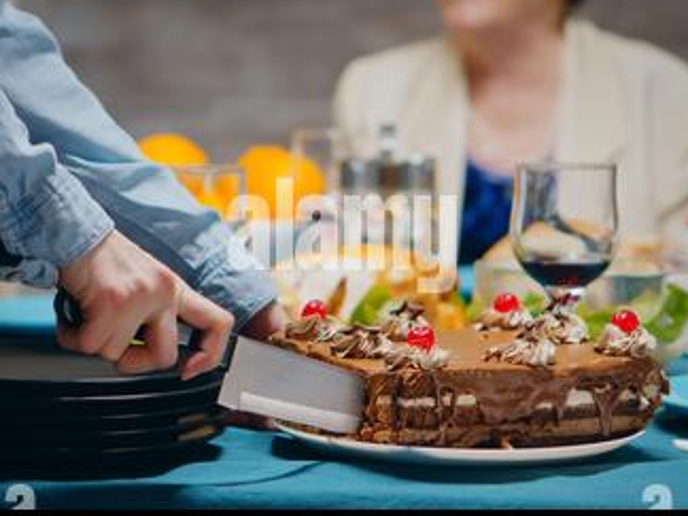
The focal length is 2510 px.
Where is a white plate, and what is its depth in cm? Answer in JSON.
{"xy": [455, 453], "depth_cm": 172.7}
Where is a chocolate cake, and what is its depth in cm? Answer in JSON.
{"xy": [489, 379], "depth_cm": 174.1}
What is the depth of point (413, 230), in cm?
239.0
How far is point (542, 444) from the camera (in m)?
1.76
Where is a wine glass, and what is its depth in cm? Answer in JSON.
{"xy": [563, 226], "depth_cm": 207.5}
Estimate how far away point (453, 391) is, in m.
1.74
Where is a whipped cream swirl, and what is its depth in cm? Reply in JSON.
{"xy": [525, 353], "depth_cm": 175.4}
